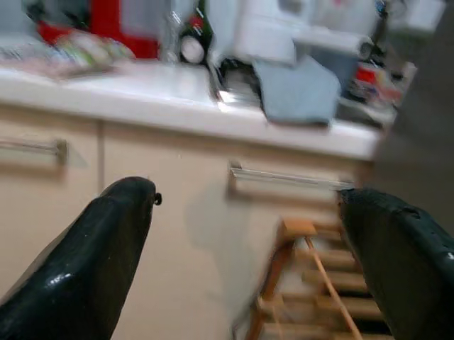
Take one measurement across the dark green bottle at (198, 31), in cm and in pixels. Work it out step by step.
Actual span ≈ 8.7 cm
Edge pixels: (182, 30), (213, 33)
Span in the image = √((213 − 182)² + (33 − 30)²) = 31 px
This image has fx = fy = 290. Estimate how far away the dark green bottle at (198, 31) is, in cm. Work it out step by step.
Distance = focal length × actual span ÷ span in the image = 290 × 8.7 ÷ 31 = 81.4 cm
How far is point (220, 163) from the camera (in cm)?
41.7
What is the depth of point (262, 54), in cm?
65.2
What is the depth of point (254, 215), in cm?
46.1
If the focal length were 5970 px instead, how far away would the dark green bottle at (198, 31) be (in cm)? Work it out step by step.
Distance = focal length × actual span ÷ span in the image = 5970 × 8.7 ÷ 31 = 1675.5 cm
